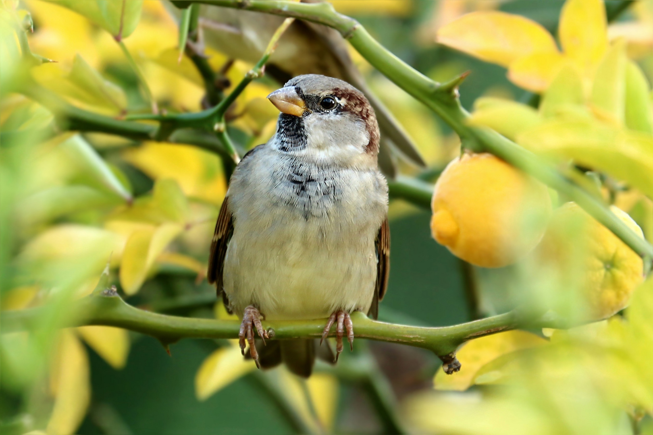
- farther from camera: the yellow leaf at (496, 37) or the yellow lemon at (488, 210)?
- The yellow leaf.
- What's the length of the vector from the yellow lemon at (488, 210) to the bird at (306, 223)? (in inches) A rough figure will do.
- 4 inches.
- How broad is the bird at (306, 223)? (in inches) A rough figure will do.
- 3 inches.
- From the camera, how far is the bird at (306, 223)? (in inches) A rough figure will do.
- 16 inches.
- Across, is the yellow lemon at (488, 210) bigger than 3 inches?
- No.
